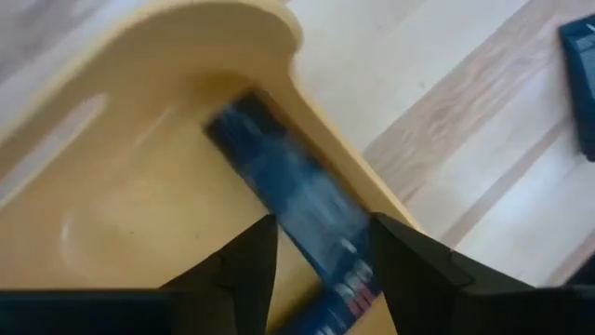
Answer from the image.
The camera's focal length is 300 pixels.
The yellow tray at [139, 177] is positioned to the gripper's left.
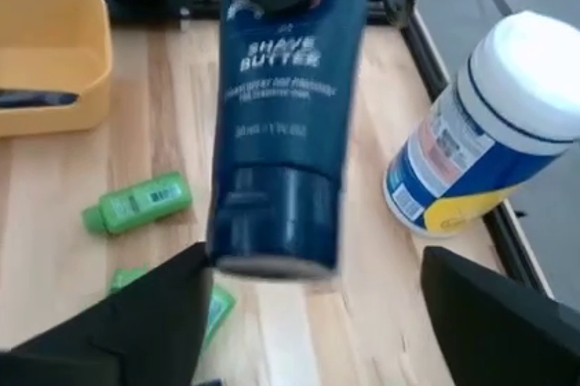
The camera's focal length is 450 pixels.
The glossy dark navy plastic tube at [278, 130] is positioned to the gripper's left.
